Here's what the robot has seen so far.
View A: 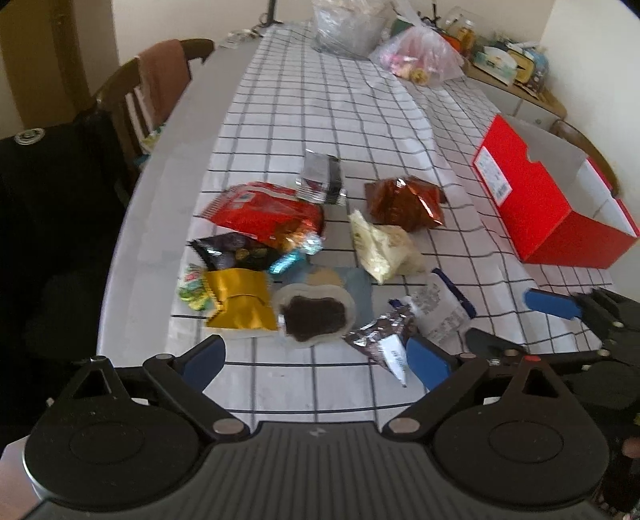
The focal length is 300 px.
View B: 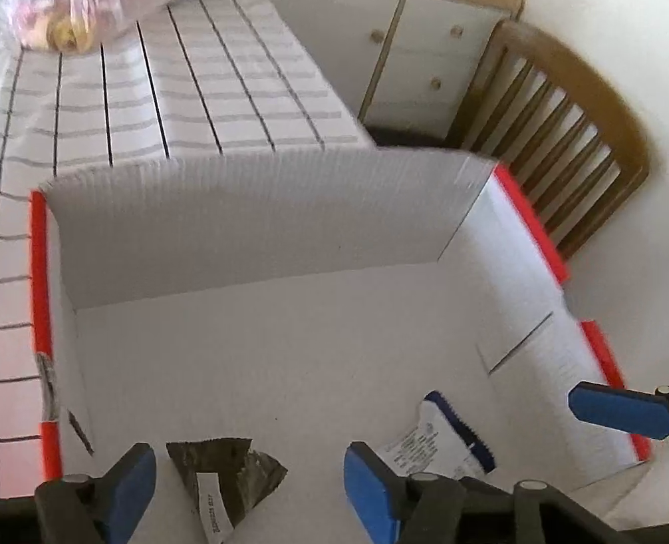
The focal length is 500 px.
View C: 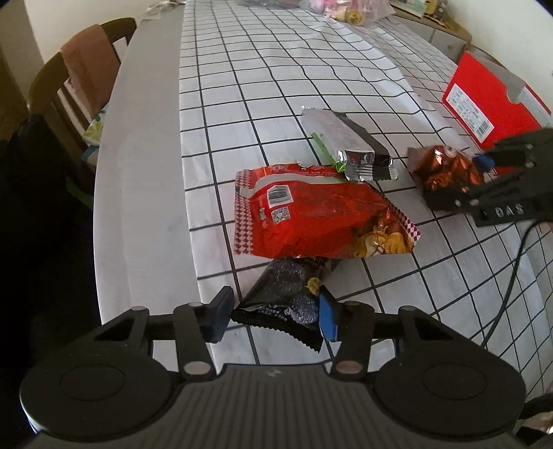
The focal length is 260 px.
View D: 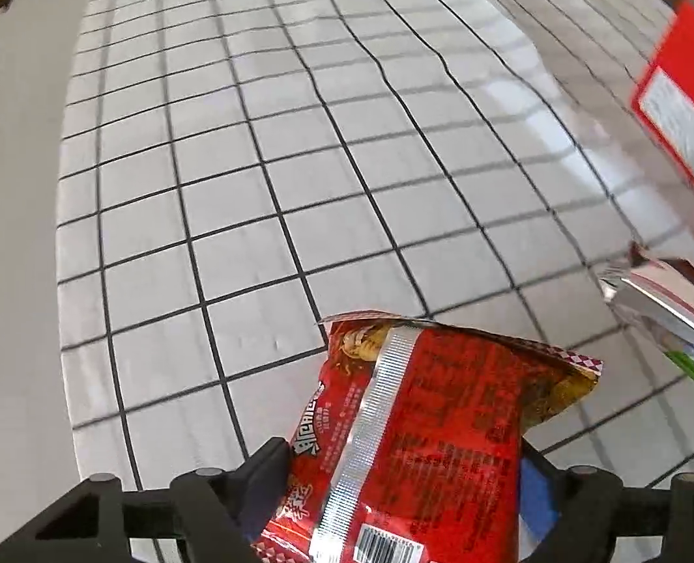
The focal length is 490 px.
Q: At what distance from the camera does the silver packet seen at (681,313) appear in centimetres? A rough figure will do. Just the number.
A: 15
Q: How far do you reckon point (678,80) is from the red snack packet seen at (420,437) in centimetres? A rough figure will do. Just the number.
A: 32
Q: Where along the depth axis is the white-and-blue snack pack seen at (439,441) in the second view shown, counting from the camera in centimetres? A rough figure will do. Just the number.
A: 28
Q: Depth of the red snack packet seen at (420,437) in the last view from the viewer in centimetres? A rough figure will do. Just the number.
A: 13
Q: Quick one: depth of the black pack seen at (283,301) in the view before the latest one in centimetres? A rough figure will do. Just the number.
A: 13
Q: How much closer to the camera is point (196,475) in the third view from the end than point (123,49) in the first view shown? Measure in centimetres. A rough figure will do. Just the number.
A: 54
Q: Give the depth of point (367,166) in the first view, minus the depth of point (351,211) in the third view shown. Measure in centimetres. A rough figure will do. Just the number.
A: 24
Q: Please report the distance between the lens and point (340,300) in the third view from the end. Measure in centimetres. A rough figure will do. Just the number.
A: 34
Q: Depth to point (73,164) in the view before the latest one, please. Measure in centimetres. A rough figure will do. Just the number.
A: 48
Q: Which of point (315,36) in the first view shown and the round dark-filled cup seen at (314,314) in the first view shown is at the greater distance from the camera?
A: point (315,36) in the first view shown
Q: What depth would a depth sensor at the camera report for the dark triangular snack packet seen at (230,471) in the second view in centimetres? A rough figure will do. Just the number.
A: 21
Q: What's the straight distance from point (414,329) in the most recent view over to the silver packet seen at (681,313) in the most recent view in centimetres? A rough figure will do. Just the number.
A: 11
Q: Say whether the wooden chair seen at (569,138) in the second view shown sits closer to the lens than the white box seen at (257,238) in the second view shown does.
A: nope
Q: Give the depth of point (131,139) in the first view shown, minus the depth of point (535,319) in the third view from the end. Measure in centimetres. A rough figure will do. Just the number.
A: 33
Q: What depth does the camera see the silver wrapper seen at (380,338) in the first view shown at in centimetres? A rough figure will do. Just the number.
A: 22
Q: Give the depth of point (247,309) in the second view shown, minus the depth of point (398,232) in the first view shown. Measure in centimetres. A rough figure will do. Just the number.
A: 5
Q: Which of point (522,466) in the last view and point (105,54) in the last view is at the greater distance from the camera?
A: point (105,54) in the last view
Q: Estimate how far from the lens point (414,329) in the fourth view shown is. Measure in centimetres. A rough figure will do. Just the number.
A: 14
